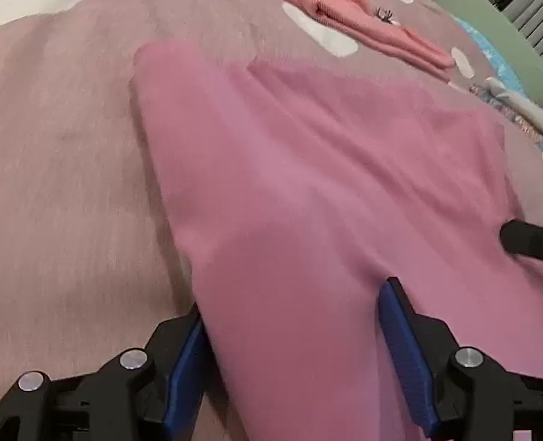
<question>Tell me if the spot at (333, 23) is nearer to the camera than 30 cm. (Y/N)</question>
<answer>Y</answer>
<question>Tell me if the spot at (375, 220) is nearer to the camera than 6.5 cm. (Y/N)</question>
<answer>N</answer>
<question>Tell me if the spot at (322, 197) is nearer to the camera than 30 cm. (Y/N)</question>
<answer>Y</answer>
<question>Tell me if the spot at (338, 231) is nearer to the camera than 9 cm. (Y/N)</question>
<answer>N</answer>
